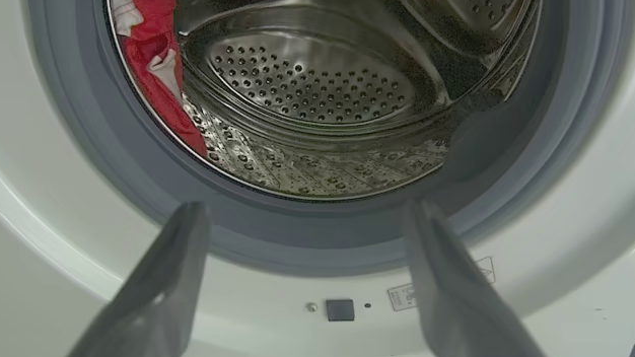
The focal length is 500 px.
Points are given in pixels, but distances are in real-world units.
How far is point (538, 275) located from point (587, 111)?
0.428ft

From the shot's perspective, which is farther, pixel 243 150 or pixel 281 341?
pixel 243 150

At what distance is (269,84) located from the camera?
745 millimetres

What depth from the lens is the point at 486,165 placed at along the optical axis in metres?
0.36

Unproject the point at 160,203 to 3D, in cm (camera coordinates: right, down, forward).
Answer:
(-11.5, 1.9, 36.7)

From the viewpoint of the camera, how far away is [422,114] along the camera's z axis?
743 millimetres

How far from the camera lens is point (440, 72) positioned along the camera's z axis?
71.3 cm

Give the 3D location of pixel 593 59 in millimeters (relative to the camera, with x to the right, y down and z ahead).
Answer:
(158, -68, 288)

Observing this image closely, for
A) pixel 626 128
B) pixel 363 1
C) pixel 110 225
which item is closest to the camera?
pixel 626 128

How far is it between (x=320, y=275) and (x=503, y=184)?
6.05 inches

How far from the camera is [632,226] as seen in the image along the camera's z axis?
333 millimetres

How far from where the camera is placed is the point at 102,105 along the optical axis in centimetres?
34.2

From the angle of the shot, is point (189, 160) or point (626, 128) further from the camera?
point (189, 160)

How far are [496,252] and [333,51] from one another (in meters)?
0.43

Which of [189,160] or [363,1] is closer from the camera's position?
[189,160]

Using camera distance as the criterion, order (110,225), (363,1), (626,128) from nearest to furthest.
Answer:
1. (626,128)
2. (110,225)
3. (363,1)

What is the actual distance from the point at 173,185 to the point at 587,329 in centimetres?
33.2

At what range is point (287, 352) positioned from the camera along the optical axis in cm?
42.2

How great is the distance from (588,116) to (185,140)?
314 millimetres

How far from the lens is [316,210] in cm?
42.3

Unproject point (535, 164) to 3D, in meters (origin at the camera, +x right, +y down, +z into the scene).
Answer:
(0.141, -0.009, 0.326)

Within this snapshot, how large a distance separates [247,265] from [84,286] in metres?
0.13

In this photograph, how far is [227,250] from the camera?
38.8 centimetres
